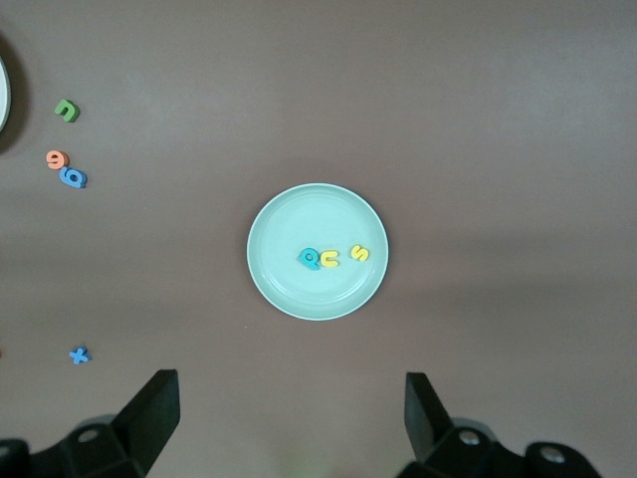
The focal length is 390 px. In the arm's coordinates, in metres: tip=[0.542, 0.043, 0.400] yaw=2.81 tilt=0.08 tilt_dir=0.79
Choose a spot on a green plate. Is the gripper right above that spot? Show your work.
Green plate: pixel (299, 289)
Spot straight below the gripper: (320, 230)
Error right in the picture: about -0.032 m
Error up in the picture: about -0.087 m
Picture right, in the arm's axes = (cos(yaw), sin(yaw)) = (cos(2.81), sin(2.81)) = (-0.946, 0.326)
Picture up, in the arm's axes = (-sin(yaw), cos(yaw)) = (-0.326, -0.946)
Move = error right * picture right + error up * picture up = -0.032 * (-0.946, 0.326) + (-0.087) * (-0.326, -0.946) = (0.059, 0.072) m
Goal = tip + move = (0.542, 0.043) + (0.059, 0.072) = (0.601, 0.115) m
Distance to move = sqrt(0.059^2 + 0.072^2) = 0.093 m
Lined up (within 0.02 m)? 0.093 >= 0.02, so no
